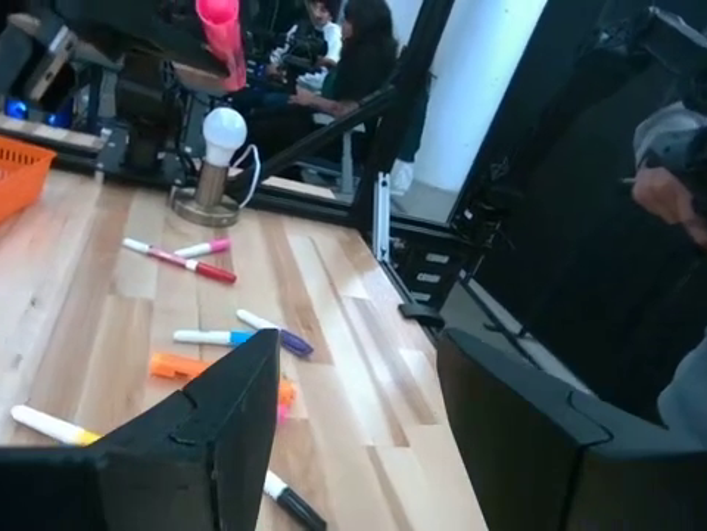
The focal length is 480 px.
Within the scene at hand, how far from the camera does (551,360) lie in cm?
247.6

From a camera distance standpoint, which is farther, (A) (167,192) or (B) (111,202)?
(A) (167,192)

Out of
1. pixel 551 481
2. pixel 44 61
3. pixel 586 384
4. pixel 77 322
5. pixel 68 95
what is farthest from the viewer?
pixel 586 384

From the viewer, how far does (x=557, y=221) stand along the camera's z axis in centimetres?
253.9

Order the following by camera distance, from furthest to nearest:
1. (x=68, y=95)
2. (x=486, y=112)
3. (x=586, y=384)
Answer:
(x=486, y=112) > (x=586, y=384) > (x=68, y=95)

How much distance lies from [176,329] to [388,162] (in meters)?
0.47

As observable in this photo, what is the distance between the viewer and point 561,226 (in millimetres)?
2509

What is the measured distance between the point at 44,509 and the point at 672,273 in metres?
2.38

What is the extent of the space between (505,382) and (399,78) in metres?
0.71

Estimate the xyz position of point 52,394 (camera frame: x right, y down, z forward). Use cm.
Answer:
(-21.8, 9.3, 32.8)

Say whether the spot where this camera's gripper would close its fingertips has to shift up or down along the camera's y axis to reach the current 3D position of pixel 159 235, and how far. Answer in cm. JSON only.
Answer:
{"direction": "up", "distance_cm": 5.8}

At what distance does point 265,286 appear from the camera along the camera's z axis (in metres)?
0.56

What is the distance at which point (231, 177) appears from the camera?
70.7 centimetres

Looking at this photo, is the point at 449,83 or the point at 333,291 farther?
the point at 449,83

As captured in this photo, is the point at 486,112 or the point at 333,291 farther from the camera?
the point at 486,112

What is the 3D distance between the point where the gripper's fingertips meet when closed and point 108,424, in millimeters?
291

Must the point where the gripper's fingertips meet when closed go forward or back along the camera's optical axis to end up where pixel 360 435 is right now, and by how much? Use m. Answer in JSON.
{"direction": "forward", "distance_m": 0.293}

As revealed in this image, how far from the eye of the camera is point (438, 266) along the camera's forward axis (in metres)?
0.91

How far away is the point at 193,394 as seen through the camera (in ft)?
0.23

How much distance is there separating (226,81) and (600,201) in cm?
242.0

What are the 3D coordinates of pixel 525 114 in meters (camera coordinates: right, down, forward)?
(0.997, -0.882, 2.864)

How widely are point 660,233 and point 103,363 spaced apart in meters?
2.27

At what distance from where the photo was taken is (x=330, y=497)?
0.34 metres

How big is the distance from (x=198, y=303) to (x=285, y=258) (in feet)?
0.58

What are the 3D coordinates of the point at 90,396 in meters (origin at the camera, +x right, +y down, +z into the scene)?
(-0.195, 0.097, 0.338)

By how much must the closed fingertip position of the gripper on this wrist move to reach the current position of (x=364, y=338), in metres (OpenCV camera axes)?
(0.009, 0.062, 0.429)

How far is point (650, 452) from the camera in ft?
0.18
